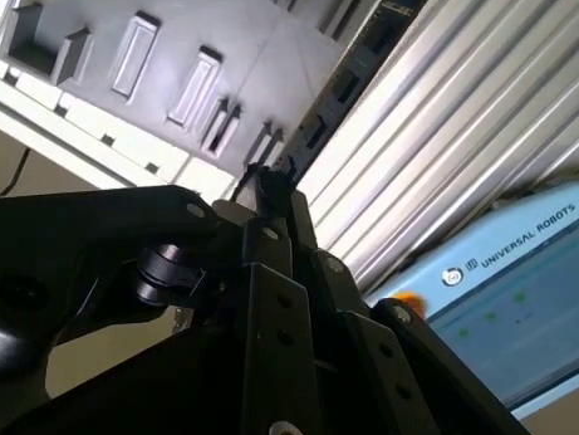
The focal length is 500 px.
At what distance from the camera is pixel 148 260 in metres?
0.102

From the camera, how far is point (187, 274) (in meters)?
0.105

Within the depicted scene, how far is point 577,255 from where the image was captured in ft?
1.362

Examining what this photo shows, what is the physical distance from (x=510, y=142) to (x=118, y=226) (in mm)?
376

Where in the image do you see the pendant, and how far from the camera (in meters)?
(521, 304), 0.436 meters

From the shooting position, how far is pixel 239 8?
0.332m

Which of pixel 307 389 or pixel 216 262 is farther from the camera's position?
pixel 216 262

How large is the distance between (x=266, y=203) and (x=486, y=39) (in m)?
0.291

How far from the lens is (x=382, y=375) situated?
83mm

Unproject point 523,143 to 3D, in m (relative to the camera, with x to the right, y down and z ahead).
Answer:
(0.183, -0.057, 0.401)

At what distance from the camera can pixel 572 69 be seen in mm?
377

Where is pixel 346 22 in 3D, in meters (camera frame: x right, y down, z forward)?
(0.037, -0.129, 0.332)

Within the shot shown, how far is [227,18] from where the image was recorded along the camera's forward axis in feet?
1.097

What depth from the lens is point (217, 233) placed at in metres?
0.109

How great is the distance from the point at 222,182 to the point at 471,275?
8.44 inches

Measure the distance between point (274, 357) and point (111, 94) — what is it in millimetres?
321

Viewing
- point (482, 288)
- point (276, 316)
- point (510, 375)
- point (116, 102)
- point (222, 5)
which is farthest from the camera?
point (510, 375)

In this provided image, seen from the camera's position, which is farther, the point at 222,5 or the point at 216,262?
the point at 222,5

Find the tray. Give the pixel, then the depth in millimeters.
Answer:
(234, 1), 330 millimeters
